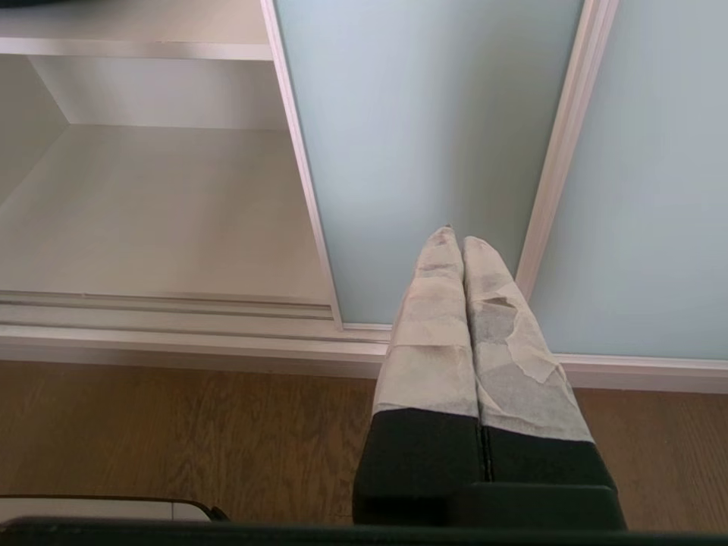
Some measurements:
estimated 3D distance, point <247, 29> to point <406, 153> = 22 cm.
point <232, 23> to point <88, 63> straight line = 77 cm.
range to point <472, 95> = 48 cm.
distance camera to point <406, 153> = 55 cm.
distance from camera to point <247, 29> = 55 cm.
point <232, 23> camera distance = 56 cm.
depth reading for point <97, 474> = 82 cm.
